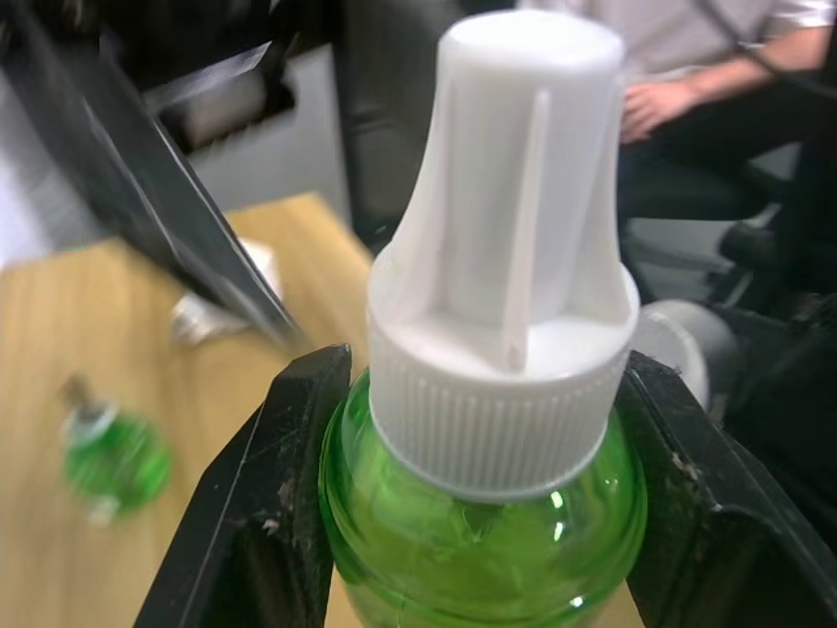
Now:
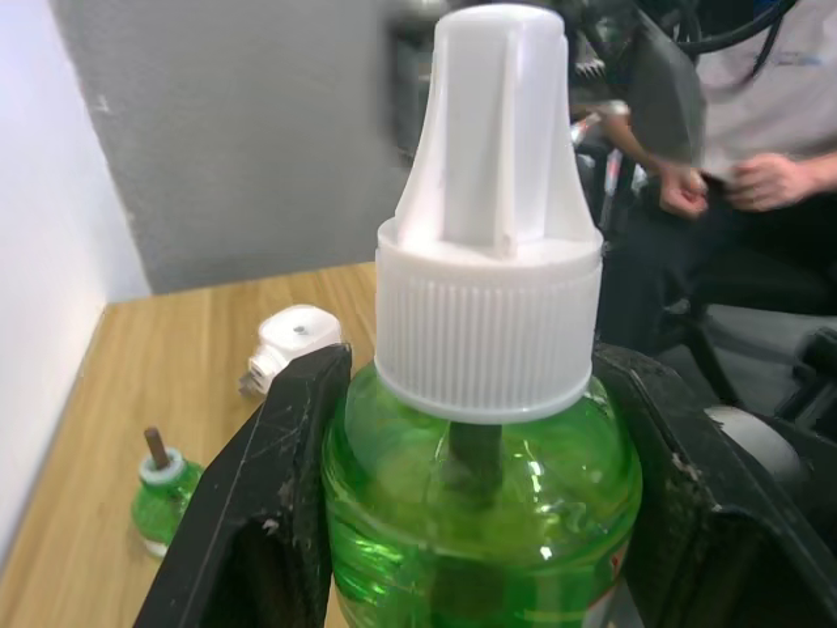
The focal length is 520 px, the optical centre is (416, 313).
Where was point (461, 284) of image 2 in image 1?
moved
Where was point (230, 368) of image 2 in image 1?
[155, 320]
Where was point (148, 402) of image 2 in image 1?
[67, 362]
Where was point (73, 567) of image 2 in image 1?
[5, 542]
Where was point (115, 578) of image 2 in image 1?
[57, 546]
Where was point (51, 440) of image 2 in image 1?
out of view
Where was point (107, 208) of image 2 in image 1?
out of view
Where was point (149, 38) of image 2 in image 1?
out of view
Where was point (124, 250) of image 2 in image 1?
[13, 205]
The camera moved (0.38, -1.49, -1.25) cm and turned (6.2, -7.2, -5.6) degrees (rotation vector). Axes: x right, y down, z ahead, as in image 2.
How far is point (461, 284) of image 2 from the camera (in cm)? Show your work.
Match in image 1: it moved, so can't triangulate
Estimated depth ≈ 5.6 cm
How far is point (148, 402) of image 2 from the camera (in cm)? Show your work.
Match in image 1: (67, 362)
Lens distortion: small
Corrected for the turn = (67, 362) rotated by (-6.2, 7.2, 5.6) degrees = (146, 384)
Parallax in y = 384 − 402 = -18 px
Pixels from centre = 384 − 313 = 71 px
Depth = (focal length × move down − pixels from centre × move ahead) / parallax = (520 × (-1.49) − 71 × (-1.25)) / (-18) = (-774.8 − (-88.75)) / (-18) = -686.05 / (-18) = 38.1 cm
